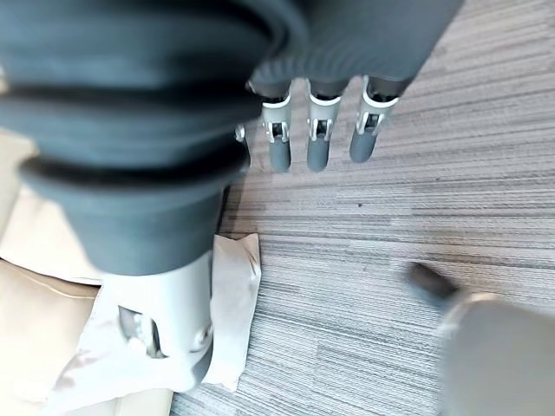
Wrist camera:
Operator: Does the surface at [38, 35] appear deeper in the image than the surface at [175, 276]? (Y/N)
Robot: N
Operator: Estimate the distance from the camera to the surface at [304, 318].
Robot: 67.2 cm
Operator: Tell me the distance between the camera and the surface at [55, 179].
Robot: 5.1 cm
